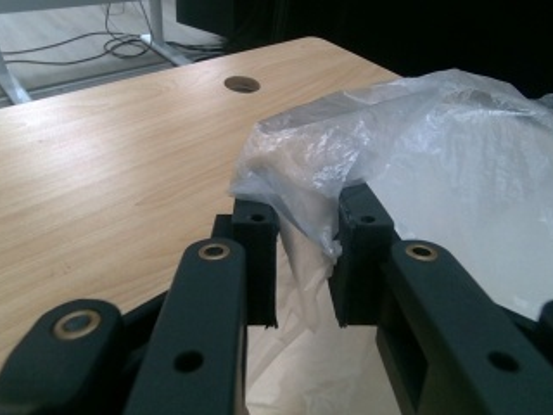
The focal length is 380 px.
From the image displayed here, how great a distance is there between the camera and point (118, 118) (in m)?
0.41

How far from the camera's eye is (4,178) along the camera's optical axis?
32.0 centimetres

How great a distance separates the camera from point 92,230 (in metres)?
0.29

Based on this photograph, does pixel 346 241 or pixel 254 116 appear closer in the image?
pixel 346 241

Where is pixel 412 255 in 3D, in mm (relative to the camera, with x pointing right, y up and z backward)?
(28, -10, -76)

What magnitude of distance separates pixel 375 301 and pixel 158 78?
476mm

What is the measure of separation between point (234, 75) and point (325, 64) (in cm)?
16.0

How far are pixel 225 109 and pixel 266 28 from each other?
140.5cm

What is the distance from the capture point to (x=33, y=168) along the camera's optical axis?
33.4cm

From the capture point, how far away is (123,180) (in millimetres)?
338

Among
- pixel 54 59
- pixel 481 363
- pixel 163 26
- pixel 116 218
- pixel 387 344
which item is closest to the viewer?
pixel 481 363

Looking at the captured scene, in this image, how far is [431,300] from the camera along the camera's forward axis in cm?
6.2

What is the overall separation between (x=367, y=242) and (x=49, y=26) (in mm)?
2509

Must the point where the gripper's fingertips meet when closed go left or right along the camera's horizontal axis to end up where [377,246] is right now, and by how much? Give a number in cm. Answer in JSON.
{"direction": "right", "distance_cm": 1.9}

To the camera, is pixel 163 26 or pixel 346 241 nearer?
pixel 346 241

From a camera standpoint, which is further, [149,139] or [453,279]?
[149,139]

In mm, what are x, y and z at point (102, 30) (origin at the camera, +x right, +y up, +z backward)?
(-971, 991, -2079)

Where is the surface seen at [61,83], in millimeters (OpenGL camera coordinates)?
(-942, 541, -1626)

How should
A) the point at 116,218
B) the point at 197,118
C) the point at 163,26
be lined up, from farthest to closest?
the point at 163,26 > the point at 197,118 > the point at 116,218

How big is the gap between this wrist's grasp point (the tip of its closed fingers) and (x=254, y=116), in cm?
36.2

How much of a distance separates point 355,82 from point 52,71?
1.66 meters

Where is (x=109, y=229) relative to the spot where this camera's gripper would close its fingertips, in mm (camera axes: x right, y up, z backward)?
(-136, -22, -188)

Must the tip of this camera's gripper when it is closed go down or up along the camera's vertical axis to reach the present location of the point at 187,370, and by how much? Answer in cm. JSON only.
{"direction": "down", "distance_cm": 2.8}

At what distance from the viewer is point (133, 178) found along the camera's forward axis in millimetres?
341

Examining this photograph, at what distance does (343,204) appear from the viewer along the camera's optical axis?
0.09 m

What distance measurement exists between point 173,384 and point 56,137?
394 millimetres

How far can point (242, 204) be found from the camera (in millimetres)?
97
